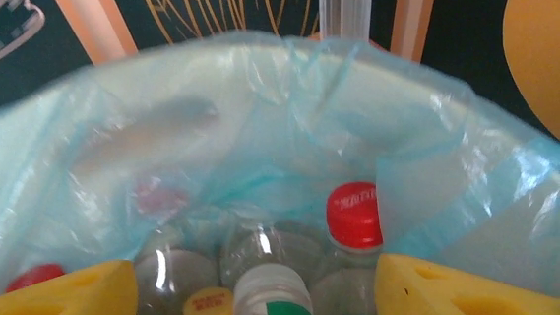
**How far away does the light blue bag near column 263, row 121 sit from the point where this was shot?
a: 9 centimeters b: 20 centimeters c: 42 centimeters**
b: 20 centimeters

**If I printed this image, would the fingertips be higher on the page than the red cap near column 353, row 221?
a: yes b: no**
b: no

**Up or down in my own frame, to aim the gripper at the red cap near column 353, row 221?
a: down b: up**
a: down

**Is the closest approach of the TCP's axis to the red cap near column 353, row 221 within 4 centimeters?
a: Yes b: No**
b: No

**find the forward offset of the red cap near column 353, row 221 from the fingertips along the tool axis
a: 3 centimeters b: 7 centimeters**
b: 7 centimeters

